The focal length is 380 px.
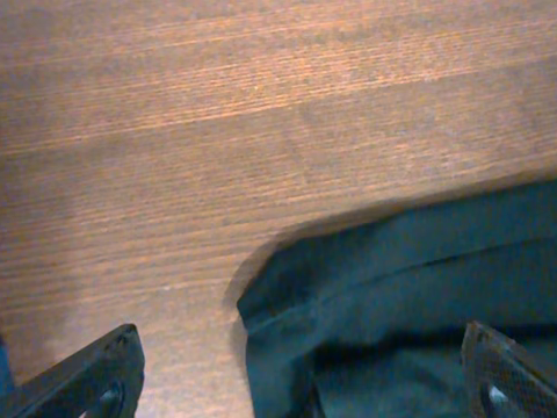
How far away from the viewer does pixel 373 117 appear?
243 millimetres

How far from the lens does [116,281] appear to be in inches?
9.46

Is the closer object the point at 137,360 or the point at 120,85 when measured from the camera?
the point at 137,360

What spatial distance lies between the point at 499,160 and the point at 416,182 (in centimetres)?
5.9

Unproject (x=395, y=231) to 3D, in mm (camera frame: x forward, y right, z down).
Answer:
(238, 75, 15)

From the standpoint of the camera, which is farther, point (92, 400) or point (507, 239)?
point (507, 239)

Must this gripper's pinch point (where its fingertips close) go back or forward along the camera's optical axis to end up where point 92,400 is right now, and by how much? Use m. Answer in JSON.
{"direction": "back", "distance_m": 0.018}

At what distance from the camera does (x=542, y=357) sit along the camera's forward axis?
0.23 meters

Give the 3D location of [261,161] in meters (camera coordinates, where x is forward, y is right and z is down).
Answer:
(0.243, -0.010, -0.030)

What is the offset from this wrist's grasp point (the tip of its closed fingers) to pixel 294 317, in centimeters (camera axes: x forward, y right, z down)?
(13.5, 0.4, 3.2)

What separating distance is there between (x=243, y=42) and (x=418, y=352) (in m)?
0.23

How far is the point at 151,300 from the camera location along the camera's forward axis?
23.9cm

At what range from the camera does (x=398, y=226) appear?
238 mm

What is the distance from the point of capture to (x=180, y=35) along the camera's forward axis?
9.80 inches

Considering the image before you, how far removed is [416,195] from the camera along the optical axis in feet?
0.79

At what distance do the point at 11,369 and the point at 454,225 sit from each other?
288 mm

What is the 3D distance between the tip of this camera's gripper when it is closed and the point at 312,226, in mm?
148

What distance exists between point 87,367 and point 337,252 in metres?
0.18

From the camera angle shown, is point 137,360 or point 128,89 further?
point 128,89

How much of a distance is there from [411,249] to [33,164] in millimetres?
245

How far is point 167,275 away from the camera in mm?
240

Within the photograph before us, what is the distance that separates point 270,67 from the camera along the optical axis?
24.7cm

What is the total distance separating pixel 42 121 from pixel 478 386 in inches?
10.72

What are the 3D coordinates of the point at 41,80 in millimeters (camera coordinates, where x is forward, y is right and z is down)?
(249, -150, -82)

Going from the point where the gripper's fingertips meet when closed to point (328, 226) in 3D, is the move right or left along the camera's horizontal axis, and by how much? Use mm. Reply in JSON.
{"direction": "right", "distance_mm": 27}
